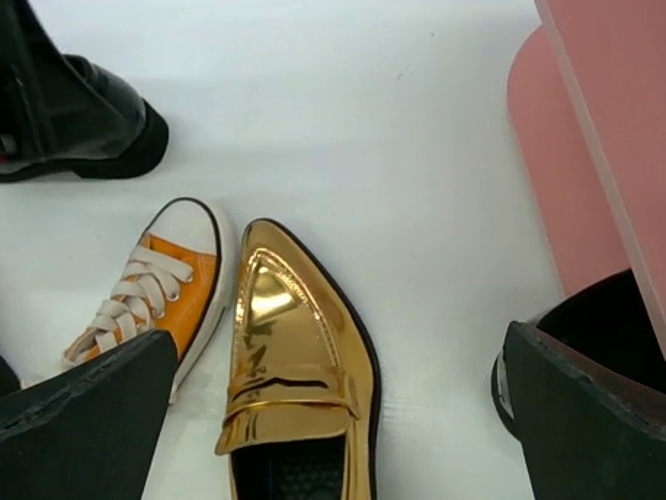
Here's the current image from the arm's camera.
[request] Can you tell me the distance from the gripper's fingers to the gold loafer at (304, 393)? (Unit: centimeters)
[reply] 21.4 centimetres
